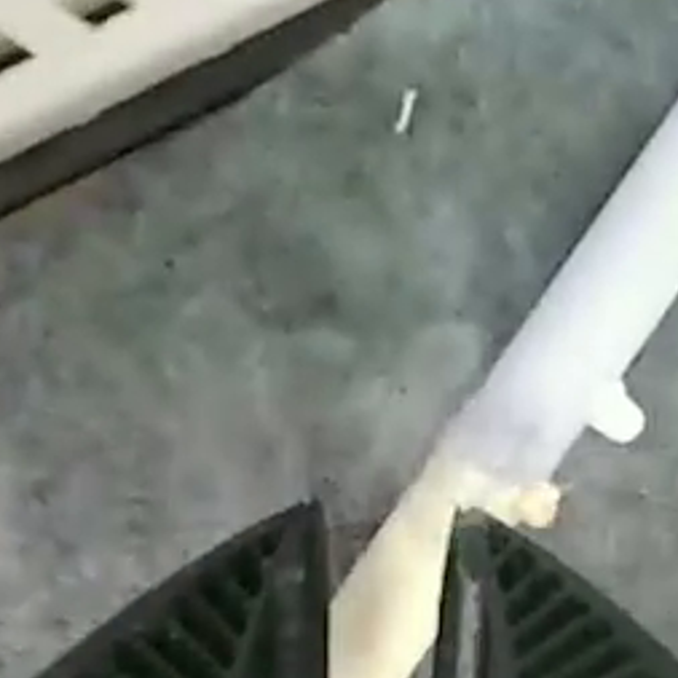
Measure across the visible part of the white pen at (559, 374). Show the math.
True size ≈ 1.8 cm
Edges: (512, 341), (639, 431)
Size in the image = √((639 - 512)² + (431 - 341)²) = 156 px
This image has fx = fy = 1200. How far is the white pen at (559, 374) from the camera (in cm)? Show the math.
Distance from the camera = focal length × true size / size in the image = 1200 × 1.8 / 156 = 13.8 cm
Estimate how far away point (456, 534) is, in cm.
13.6
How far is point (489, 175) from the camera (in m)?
0.136
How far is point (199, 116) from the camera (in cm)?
13.0
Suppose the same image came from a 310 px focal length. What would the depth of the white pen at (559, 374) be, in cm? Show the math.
Distance from the camera = focal length × true size / size in the image = 310 × 1.8 / 156 = 3.6 cm
